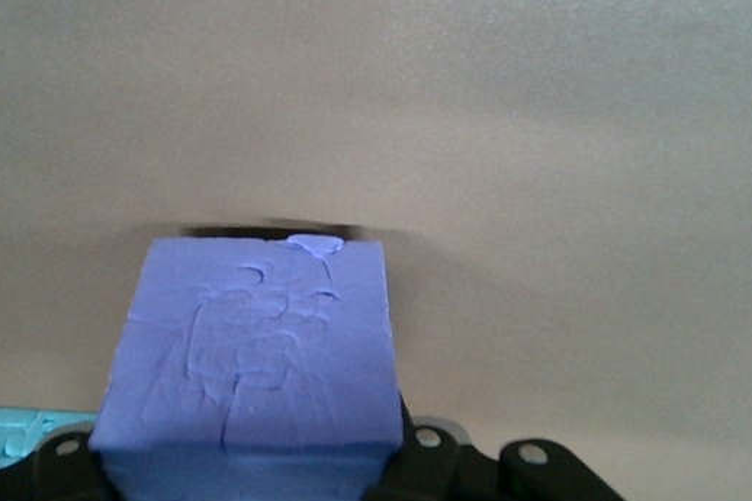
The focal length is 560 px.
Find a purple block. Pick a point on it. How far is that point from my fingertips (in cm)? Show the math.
Where the fingertips would meet: at (264, 381), depth ≈ 16.4 cm
Purple block: at (250, 405), depth ≈ 11.2 cm
Forward = object depth − fingertip depth = 11.2 − 16.4 = -5.2 cm
Right of the fingertips ≈ 0.1 cm
Down from the fingertips ≈ -1.4 cm
Straight-line distance = √(forward² + right² + down²) = √((-5.2)² + 0.1² + (-1.4)²) = 5.4 cm
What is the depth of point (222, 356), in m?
0.122
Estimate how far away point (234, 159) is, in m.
0.155
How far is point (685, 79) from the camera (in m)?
0.143
